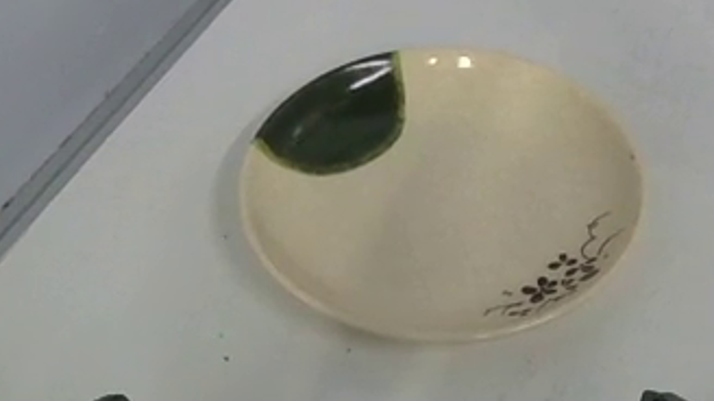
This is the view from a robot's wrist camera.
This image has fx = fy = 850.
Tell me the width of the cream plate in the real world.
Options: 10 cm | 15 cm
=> 15 cm
